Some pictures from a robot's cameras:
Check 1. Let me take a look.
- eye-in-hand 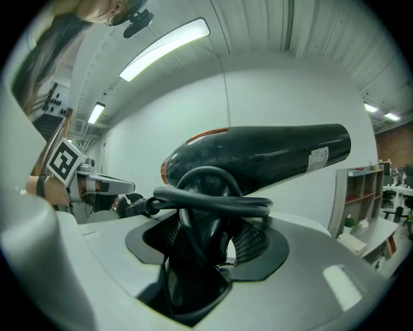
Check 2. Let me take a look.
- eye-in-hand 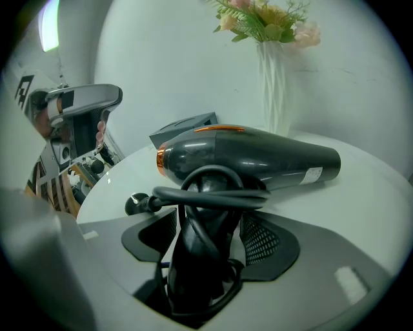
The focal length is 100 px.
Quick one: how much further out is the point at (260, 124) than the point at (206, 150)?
17.4 cm
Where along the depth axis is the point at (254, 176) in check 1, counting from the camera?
9.5 cm
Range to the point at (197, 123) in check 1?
96.2 cm
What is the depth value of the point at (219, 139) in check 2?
9.8 cm
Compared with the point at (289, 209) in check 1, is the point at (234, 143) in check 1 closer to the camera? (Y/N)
Y
